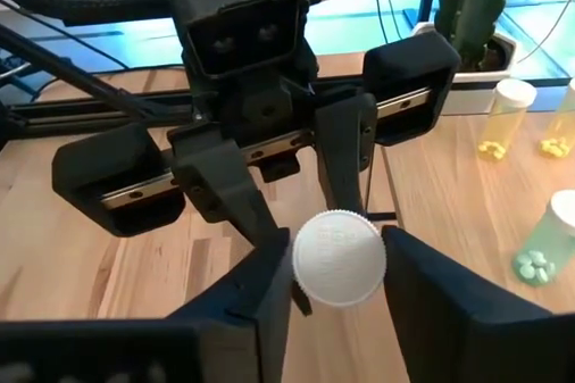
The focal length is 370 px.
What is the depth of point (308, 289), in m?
0.097
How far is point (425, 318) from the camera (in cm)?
7.4
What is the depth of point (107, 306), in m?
0.376
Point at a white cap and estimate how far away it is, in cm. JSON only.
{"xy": [339, 250], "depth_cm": 9.8}
